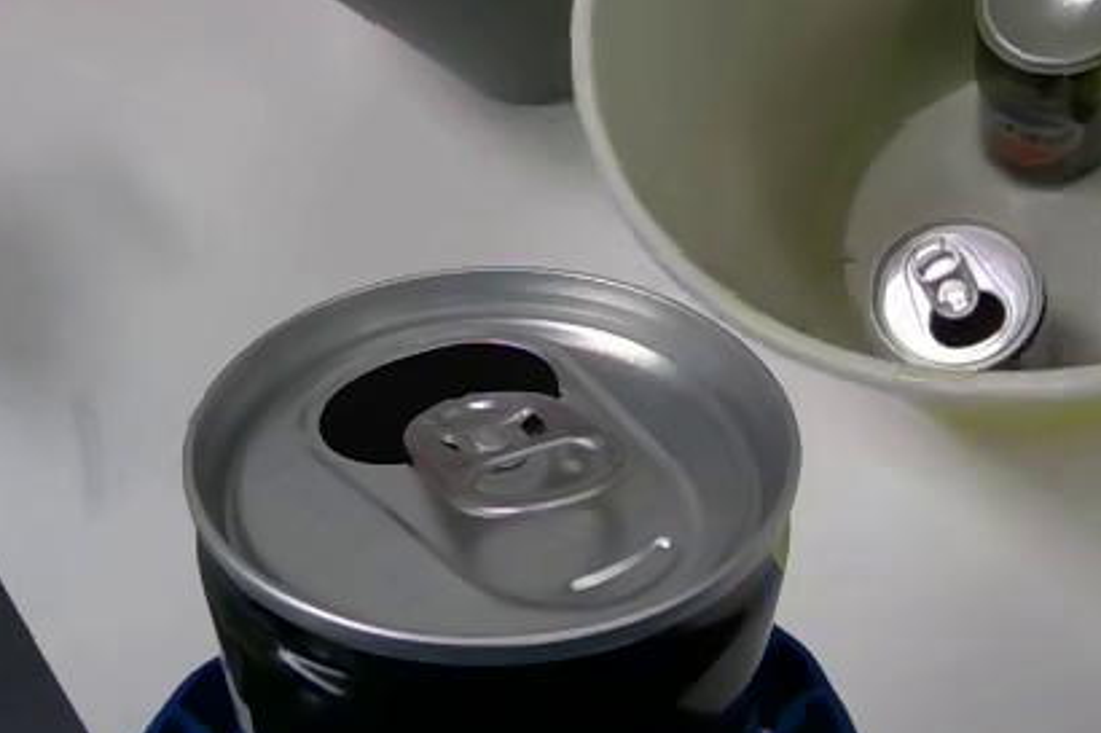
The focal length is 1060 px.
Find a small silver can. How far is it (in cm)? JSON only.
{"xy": [949, 299], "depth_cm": 33.7}
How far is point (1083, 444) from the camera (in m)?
0.395
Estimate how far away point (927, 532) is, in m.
0.414
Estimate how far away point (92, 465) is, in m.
0.645
